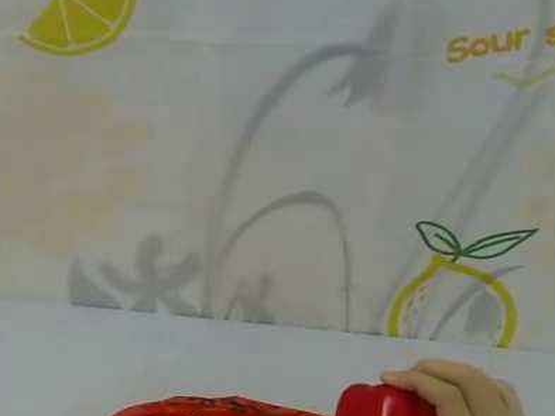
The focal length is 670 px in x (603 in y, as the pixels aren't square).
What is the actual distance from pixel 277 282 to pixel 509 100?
0.300 metres

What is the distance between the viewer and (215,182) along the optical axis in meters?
0.631

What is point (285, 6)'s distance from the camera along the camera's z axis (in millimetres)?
535

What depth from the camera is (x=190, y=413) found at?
55.5cm

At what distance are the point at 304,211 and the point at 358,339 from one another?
18.1cm

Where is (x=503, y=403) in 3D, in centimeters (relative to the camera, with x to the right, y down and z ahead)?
(13.2, 12.8, 38.7)

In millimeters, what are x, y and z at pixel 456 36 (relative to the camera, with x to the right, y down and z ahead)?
(144, -154, 545)

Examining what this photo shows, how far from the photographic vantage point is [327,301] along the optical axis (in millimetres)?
707

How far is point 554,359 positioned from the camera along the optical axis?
0.702m

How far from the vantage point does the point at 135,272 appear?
697mm

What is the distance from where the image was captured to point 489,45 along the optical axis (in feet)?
1.797

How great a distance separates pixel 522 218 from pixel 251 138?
10.57 inches

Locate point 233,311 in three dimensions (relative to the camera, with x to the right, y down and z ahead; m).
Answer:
(-0.048, 0.125, 0.719)

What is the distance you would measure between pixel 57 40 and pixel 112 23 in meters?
0.049

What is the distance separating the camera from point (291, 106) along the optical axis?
59.0 cm

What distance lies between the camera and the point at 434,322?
70.5 cm
